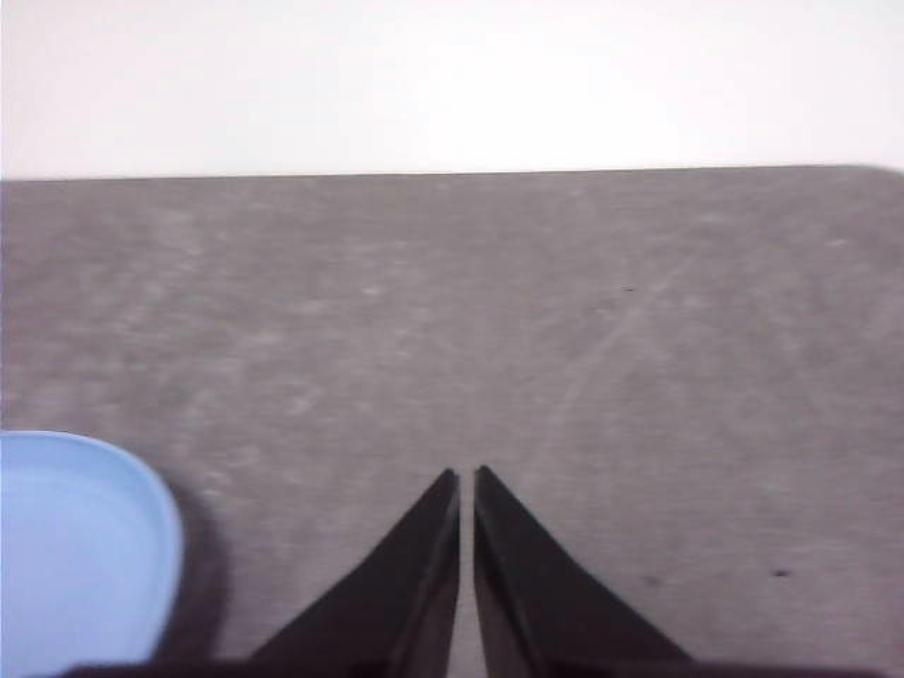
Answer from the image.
Determine if the end effector, advanced 6 cm along its pointing direction, would still be short of the blue plate @ (76, 543).
A: Yes B: No
Answer: A: Yes
how to center the jaws on the blue plate @ (76, 543)? left or right, up or down, how much
A: 16.1 cm to the left, 10.4 cm up B: 16.1 cm to the right, 10.4 cm down C: 16.1 cm to the left, 10.4 cm down D: 16.1 cm to the right, 10.4 cm up
Answer: C: 16.1 cm to the left, 10.4 cm down
